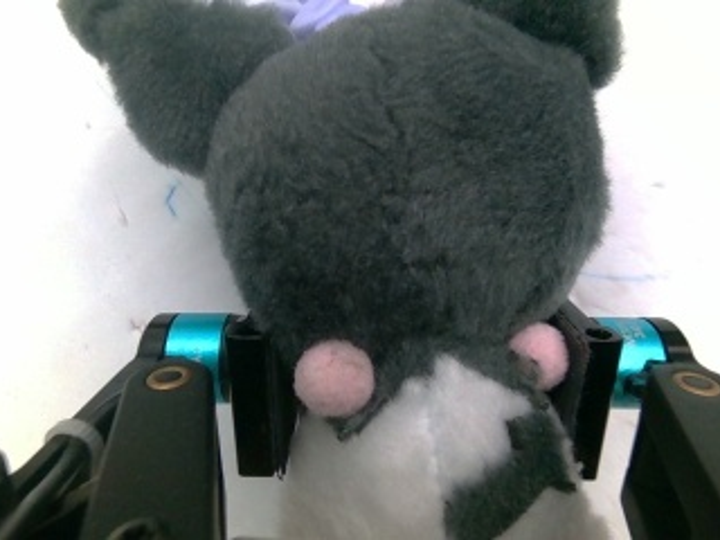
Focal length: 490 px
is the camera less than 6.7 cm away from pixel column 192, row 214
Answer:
no
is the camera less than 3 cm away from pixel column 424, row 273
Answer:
no
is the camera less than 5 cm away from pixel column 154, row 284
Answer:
no
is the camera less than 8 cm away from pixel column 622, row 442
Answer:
no
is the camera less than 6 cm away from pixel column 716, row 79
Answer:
no
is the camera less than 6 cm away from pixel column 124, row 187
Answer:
no
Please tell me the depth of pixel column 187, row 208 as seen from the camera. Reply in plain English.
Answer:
It's about 12.4 cm away.
